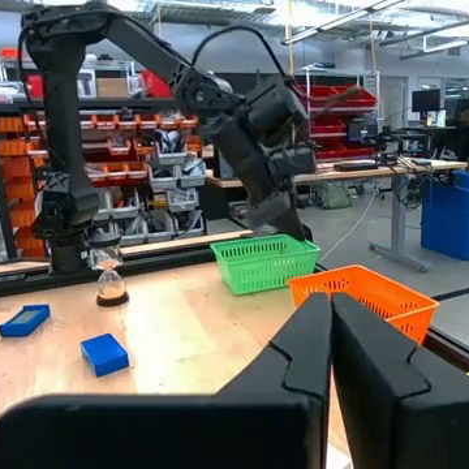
How far forward of the tool tip is the dark blue block at (103, 351), along the tool axis? [cm] No need to be exact. Reply in plain English.

It's 29 centimeters.

Work out how far left or right the dark blue block at (103, 351) is from the claw. [cm] No need to be exact. Reply in plain English.

Best guess: 21 centimeters left.

